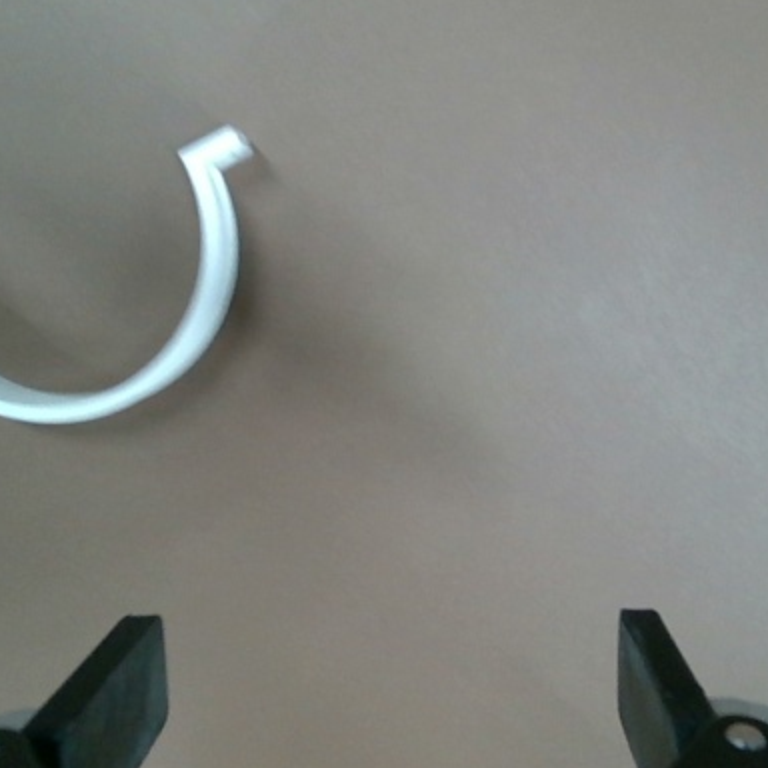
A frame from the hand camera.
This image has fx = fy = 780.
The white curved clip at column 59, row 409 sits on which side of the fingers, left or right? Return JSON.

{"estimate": "left"}

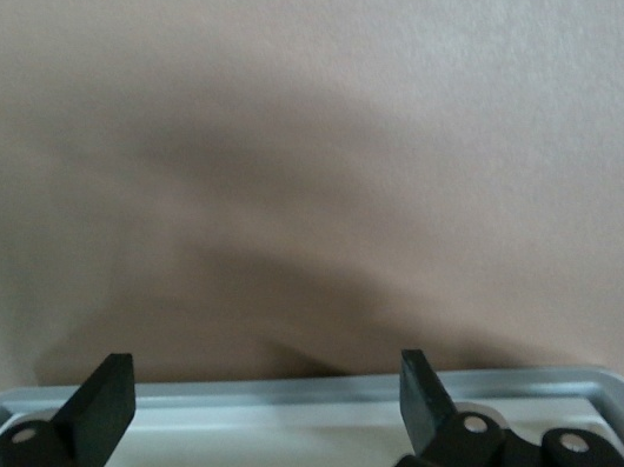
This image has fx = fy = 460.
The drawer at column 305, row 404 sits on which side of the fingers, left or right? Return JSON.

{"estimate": "right"}

